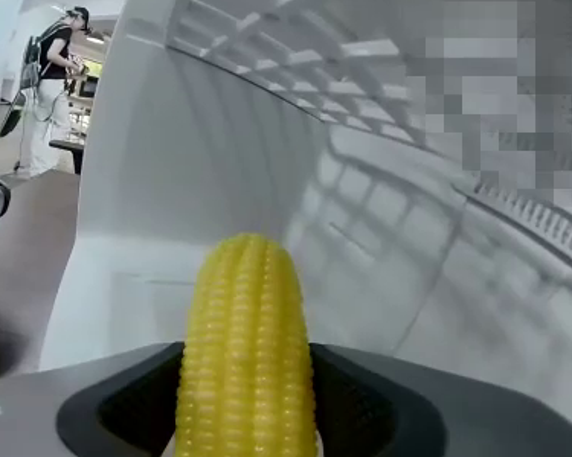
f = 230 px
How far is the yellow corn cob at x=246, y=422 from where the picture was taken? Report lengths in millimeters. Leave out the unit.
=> 70
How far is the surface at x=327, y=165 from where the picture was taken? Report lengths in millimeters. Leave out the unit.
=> 231
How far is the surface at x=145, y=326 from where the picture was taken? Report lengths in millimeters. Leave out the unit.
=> 120
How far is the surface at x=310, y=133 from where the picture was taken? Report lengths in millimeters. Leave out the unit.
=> 213
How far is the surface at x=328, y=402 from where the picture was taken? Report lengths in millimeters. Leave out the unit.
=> 86
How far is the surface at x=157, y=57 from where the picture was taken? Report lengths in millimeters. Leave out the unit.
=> 121
